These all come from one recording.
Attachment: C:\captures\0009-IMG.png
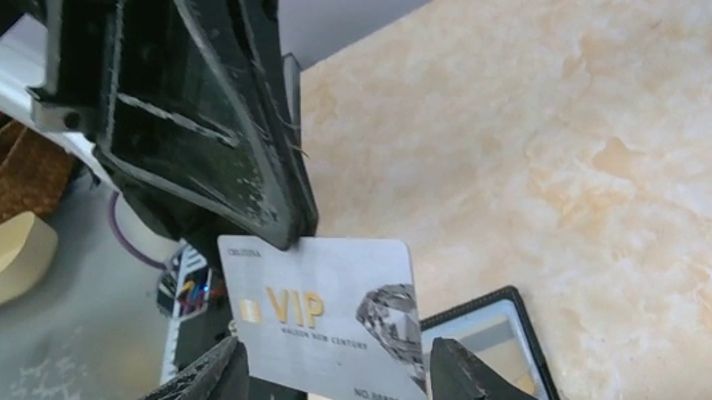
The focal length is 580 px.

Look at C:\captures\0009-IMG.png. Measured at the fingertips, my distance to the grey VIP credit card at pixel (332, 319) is 2.5 cm.
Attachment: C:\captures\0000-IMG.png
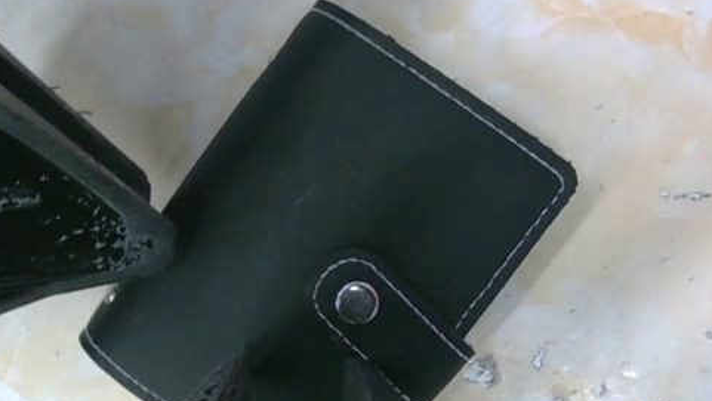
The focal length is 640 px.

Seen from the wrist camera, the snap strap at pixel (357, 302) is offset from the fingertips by 1.4 cm to the right.
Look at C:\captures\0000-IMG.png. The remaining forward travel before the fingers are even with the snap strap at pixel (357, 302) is 1.5 cm.
